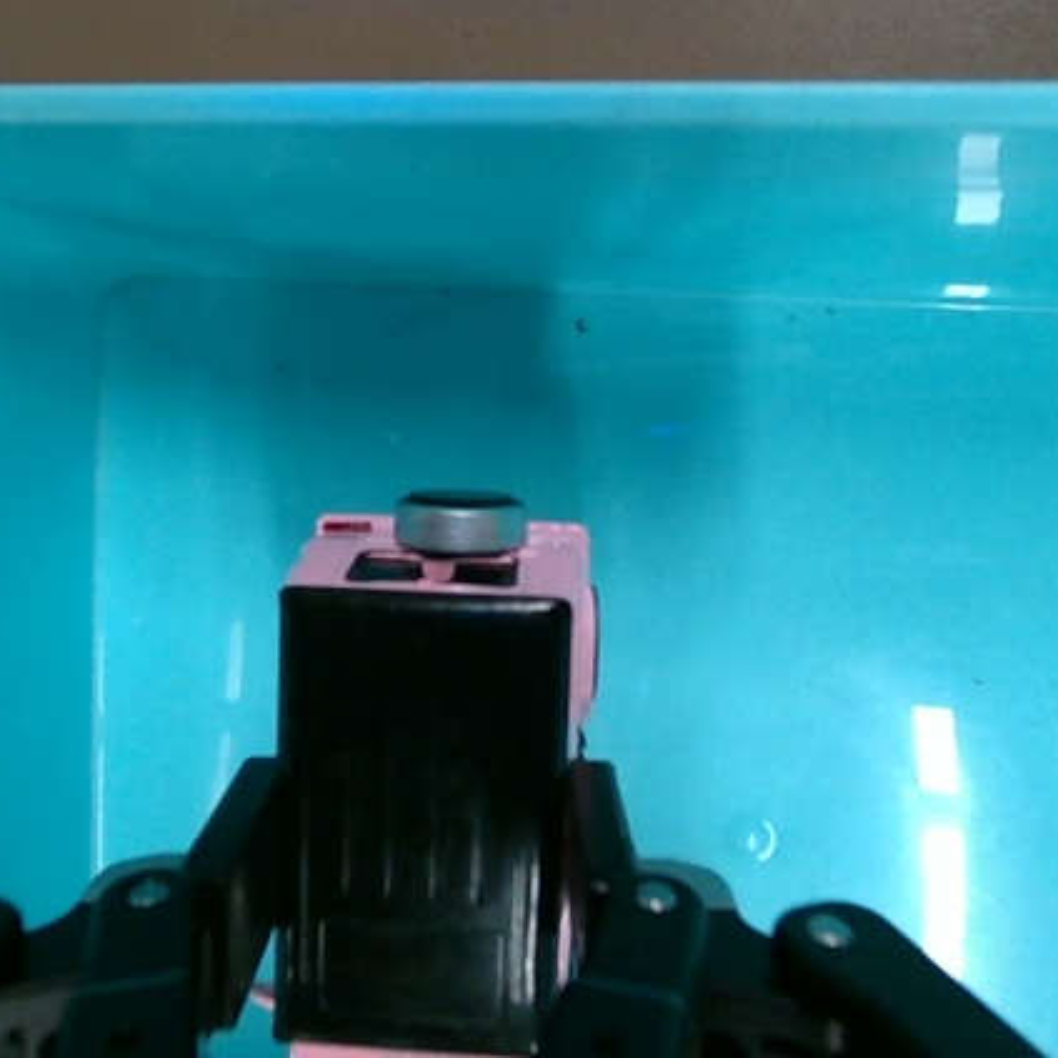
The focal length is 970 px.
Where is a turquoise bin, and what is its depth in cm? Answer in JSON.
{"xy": [899, 381], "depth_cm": 19.0}
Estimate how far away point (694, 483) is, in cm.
19.9
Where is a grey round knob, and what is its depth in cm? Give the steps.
Pixel: (436, 521)
Edge pixels: (396, 523), (526, 523)
Size in the image = 526 − 396 = 130 px
Real size ≈ 2.0 cm
Depth = focal length × real size ÷ size in the image = 970 × 2.0 ÷ 130 = 14.9 cm
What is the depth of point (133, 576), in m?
0.222
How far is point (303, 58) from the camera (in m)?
0.209
